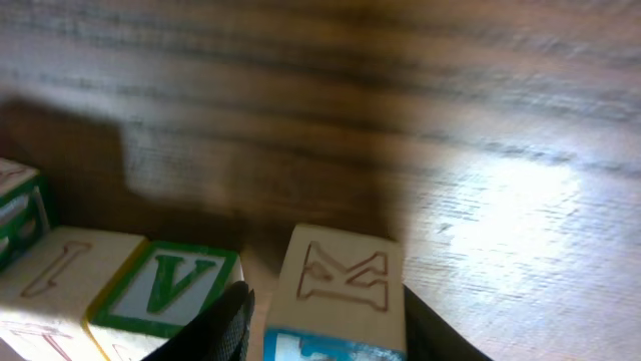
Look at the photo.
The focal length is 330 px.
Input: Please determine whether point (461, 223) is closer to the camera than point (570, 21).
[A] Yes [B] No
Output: B
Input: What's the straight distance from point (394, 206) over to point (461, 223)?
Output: 1.8cm.
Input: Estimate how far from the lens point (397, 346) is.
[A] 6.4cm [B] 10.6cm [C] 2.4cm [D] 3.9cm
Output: A
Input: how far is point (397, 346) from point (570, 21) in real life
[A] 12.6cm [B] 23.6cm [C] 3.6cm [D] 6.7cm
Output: D
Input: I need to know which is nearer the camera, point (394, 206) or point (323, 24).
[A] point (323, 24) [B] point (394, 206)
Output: A
